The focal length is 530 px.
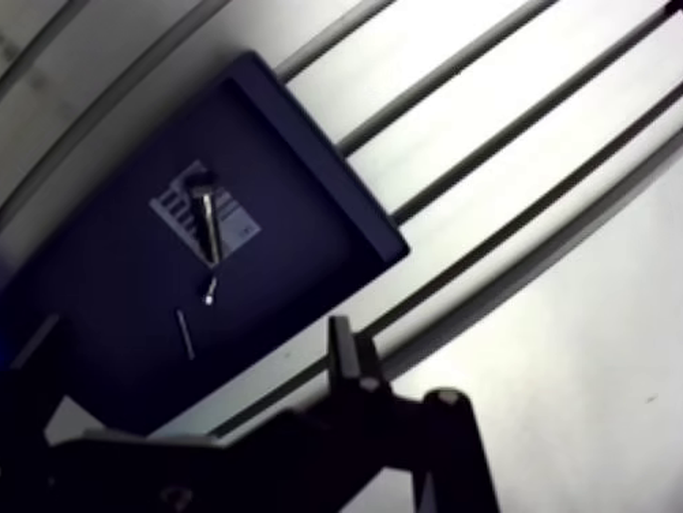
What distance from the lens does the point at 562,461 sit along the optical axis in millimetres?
387

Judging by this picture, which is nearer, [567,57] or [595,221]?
[567,57]

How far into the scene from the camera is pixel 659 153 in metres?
0.292

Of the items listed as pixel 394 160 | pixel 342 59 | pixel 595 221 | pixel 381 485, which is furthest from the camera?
pixel 381 485

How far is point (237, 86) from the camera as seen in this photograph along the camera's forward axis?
9.44 inches

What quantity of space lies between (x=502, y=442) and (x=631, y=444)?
0.147 m

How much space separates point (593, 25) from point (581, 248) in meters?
0.135

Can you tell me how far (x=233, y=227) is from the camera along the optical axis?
0.886ft

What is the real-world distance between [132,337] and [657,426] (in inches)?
17.18

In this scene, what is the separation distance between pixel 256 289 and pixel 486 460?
0.672 ft

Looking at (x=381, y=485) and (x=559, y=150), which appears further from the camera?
(x=381, y=485)

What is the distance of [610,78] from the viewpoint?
26.9 centimetres

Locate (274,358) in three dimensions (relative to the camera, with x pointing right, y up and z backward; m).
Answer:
(-0.041, -0.062, -0.314)

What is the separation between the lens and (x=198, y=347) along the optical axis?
0.298m

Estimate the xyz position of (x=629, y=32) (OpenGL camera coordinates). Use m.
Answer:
(0.174, 0.133, -0.256)

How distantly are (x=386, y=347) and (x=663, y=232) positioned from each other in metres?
0.205

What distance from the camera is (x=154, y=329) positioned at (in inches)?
11.41

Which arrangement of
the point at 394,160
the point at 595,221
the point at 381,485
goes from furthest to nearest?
the point at 381,485 → the point at 595,221 → the point at 394,160

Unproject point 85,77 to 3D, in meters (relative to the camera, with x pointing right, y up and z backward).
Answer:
(-0.127, 0.092, -0.230)

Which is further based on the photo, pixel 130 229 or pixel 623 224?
pixel 623 224

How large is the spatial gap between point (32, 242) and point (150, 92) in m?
0.113

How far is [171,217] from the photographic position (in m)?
0.263

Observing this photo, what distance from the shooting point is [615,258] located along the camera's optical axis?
12.11 inches
